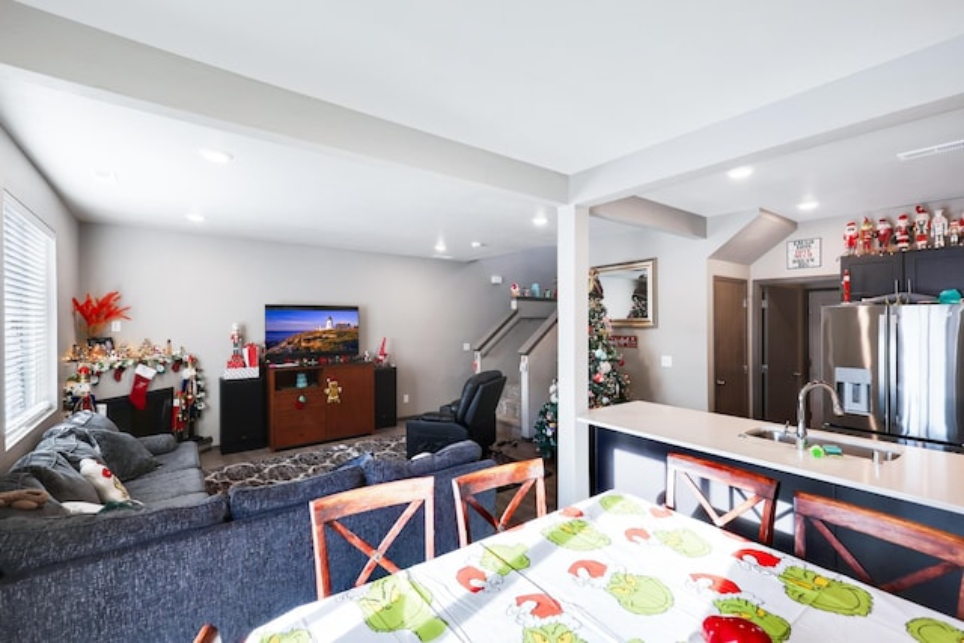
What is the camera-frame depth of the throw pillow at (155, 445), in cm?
369.3
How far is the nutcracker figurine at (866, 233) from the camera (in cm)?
381.6
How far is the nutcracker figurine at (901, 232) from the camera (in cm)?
357.0
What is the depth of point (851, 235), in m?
3.89
